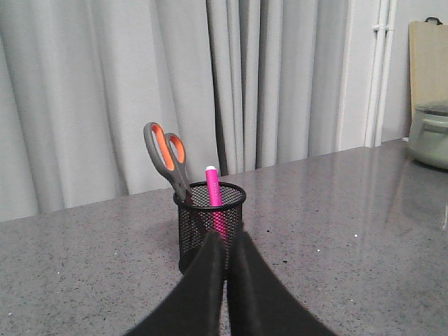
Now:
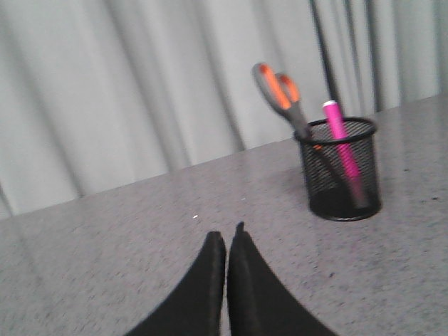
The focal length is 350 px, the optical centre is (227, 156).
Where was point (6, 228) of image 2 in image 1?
out of view
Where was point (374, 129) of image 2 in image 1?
[243, 199]
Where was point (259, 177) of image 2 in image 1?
[137, 228]
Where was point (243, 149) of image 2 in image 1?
[126, 194]
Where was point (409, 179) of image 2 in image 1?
[270, 241]
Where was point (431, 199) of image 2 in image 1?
[282, 262]
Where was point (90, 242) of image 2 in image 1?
out of view
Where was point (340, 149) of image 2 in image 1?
[212, 215]
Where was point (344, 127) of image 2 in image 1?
[220, 192]
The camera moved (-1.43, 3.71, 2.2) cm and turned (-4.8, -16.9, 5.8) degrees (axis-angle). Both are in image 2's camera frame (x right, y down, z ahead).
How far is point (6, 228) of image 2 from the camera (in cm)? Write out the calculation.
In image 1: out of view, so can't triangulate
Depth by eye ≈ 54.0 cm
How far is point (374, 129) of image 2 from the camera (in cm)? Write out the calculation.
In image 1: (243, 199)
Lens distortion: small
Corrected for the turn = (243, 199) rotated by (4.8, 16.9, -5.8) degrees = (354, 164)
Disparity in y = 164 − 129 = 35 px
Pixels from centre = 164 − 156 = 8 px
Depth = (focal length × move down − pixels from centre × move ahead) ÷ disparity = (350 × 3.71 − 8 × 2.2) ÷ 35 = (1298.5 − 17.6) ÷ 35 = 1280.9 ÷ 35 = 36.6 cm
